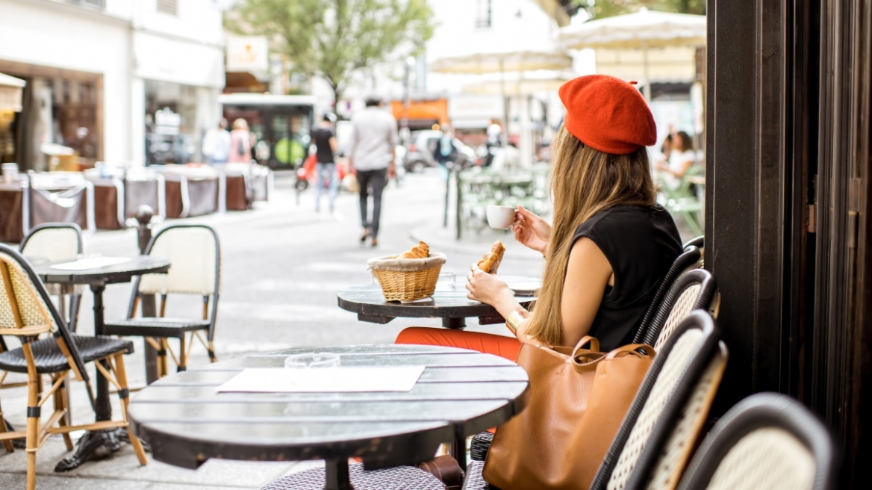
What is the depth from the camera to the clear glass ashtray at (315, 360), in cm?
235.9
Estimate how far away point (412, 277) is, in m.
3.59
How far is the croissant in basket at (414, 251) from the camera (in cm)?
373.6
